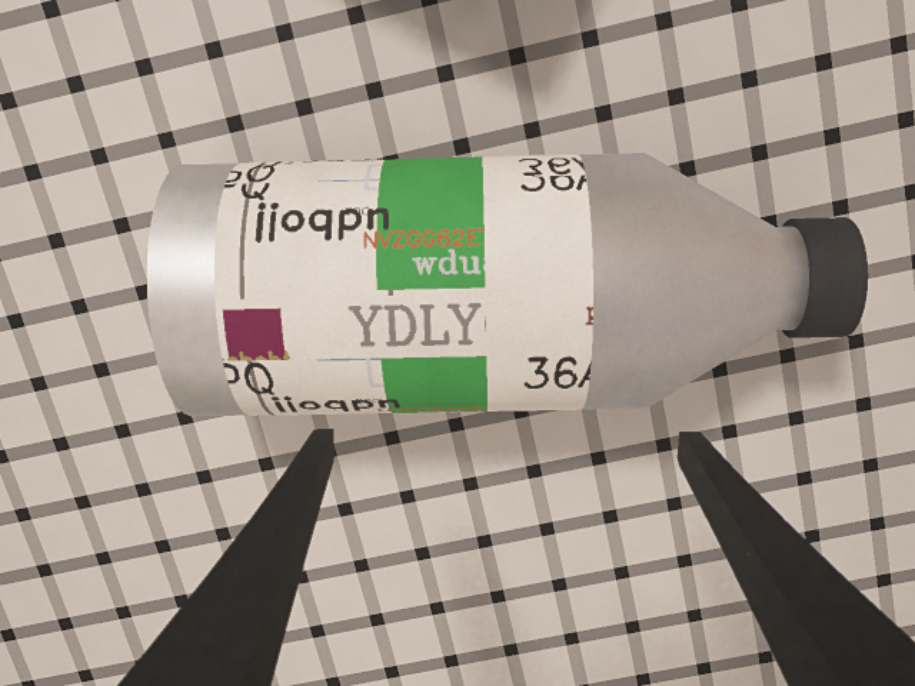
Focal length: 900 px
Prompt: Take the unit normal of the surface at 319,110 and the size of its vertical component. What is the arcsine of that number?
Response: 90°

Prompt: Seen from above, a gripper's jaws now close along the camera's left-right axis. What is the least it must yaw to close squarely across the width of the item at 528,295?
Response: 84°

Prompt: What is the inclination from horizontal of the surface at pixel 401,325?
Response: 3°

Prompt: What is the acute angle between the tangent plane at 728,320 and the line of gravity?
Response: 57°

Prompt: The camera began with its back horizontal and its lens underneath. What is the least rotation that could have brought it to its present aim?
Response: 16°

